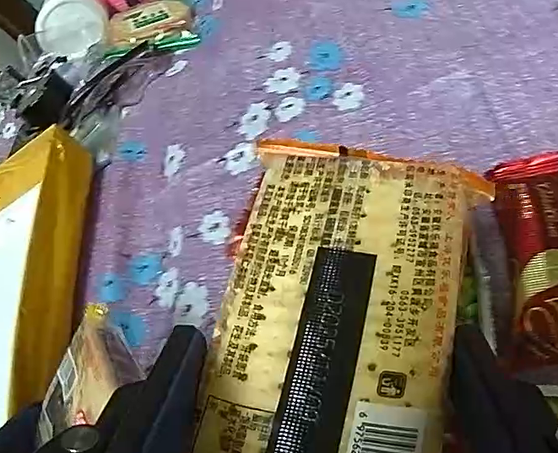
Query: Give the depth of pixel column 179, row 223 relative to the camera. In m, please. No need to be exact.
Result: ~0.30 meters.
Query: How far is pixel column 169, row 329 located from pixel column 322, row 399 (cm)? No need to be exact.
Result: ~17 centimeters.
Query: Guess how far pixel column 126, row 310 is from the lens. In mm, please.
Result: ~280 millimeters.
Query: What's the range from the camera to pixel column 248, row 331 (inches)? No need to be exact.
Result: ~5 inches.
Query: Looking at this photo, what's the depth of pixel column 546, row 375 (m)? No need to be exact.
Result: ~0.15 meters.
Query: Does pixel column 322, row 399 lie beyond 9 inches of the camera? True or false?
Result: False.
